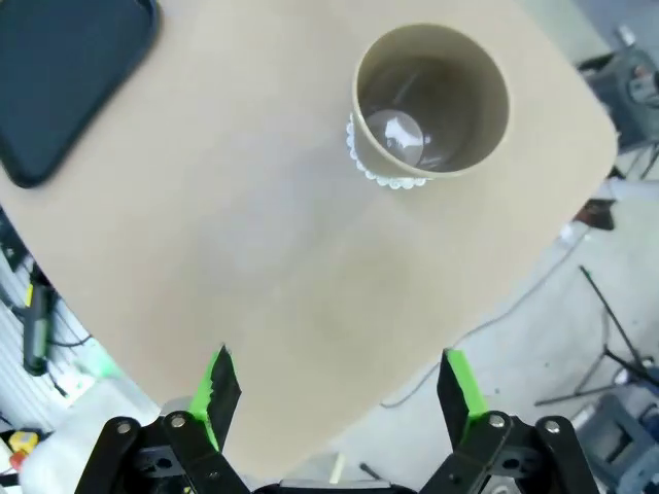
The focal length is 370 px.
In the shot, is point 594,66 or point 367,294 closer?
point 367,294

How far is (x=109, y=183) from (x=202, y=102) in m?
0.13

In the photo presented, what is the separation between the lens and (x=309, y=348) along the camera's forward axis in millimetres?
357

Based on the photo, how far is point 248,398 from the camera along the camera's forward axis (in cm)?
36.6

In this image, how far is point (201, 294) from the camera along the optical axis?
34.9 cm

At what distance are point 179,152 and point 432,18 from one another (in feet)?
0.93

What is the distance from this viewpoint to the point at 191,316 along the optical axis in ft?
1.16

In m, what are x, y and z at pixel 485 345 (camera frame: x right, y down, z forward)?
(0.568, 0.333, 1.317)

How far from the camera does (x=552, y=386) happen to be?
134.9cm

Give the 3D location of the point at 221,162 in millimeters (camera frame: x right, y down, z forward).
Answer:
(-106, -89, 331)

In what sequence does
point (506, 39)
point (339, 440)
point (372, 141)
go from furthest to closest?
point (339, 440) > point (506, 39) > point (372, 141)

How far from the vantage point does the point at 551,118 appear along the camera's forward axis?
0.32 metres

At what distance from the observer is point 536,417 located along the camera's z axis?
4.495 feet

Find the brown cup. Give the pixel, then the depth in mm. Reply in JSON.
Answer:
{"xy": [431, 98], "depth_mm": 263}

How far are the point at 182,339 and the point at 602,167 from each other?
48.7cm

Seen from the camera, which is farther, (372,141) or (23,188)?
(23,188)

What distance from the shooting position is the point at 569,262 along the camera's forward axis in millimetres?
1268

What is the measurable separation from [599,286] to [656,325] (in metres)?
0.51
